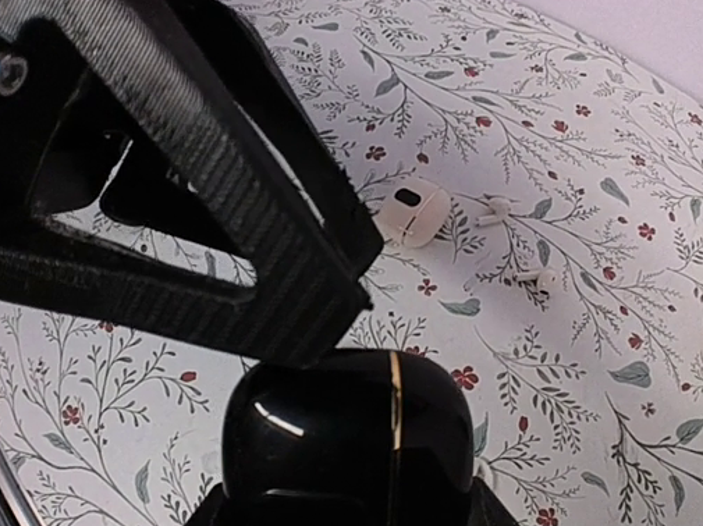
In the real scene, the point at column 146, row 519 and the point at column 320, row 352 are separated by 260 mm, point to point.
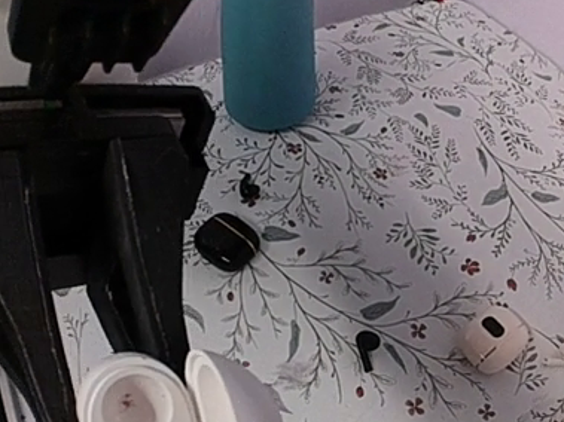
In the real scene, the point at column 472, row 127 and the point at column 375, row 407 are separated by 328 mm, point to point.
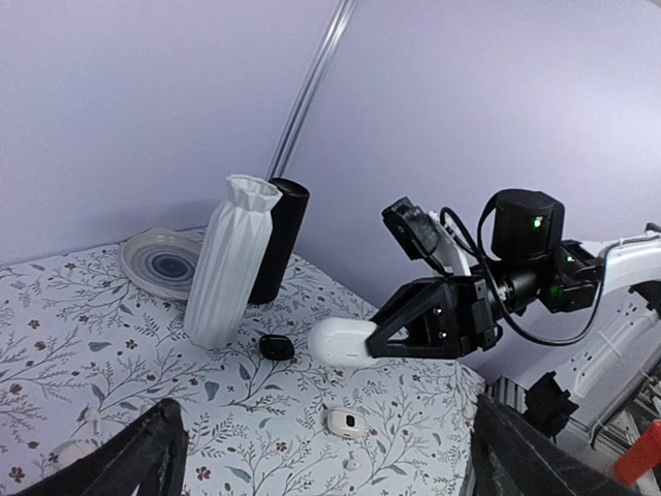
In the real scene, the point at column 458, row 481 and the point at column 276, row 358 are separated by 329 mm, point to point.
